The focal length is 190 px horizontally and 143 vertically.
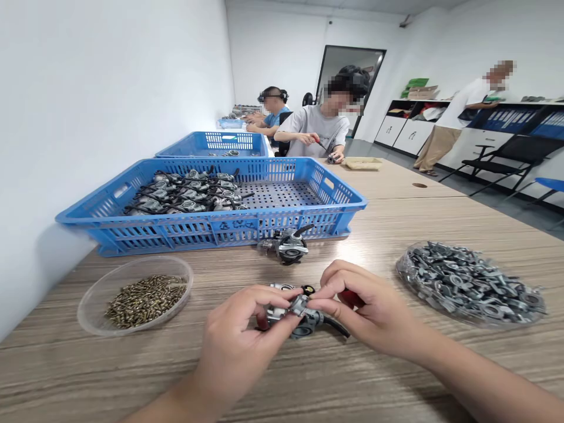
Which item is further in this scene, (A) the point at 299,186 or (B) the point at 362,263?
(A) the point at 299,186

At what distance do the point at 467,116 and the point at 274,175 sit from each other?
3083 millimetres

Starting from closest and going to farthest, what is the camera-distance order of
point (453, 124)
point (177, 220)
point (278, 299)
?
point (278, 299)
point (177, 220)
point (453, 124)

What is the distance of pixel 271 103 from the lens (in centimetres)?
157.2

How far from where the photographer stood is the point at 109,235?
0.353 m

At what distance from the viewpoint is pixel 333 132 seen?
52.95 inches

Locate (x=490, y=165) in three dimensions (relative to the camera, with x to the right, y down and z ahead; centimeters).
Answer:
(289.1, -84.9, 264.4)

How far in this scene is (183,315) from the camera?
298 mm

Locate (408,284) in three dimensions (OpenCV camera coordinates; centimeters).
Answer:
(25.2, 19.3, 37.9)

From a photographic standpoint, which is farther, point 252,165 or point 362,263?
point 252,165

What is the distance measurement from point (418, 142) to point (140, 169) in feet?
16.061

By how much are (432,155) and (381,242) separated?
334.8 centimetres

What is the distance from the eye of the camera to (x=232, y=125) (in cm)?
191.9

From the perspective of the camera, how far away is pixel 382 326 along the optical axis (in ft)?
0.615

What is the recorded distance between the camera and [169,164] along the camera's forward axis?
628mm

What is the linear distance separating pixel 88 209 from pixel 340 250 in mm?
564

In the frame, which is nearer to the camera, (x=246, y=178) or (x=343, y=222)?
(x=343, y=222)

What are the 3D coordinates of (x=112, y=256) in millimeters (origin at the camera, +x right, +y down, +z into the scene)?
(-371, 129, 396)

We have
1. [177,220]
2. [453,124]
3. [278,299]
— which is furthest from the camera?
[453,124]

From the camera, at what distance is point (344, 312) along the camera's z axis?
0.198m

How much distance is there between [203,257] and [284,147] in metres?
1.522

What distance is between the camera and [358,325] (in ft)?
0.632

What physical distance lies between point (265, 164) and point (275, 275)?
0.546 m
